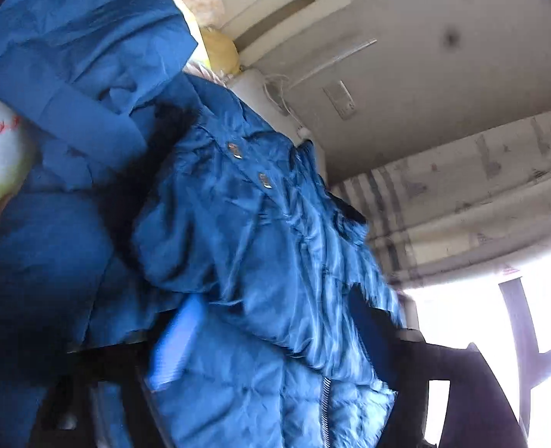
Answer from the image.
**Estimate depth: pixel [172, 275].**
approx. 3.7 inches

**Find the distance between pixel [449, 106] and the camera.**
approx. 30.4 inches

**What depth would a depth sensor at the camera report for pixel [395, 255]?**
approx. 28.1 inches

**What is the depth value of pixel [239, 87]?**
approx. 25.6 inches

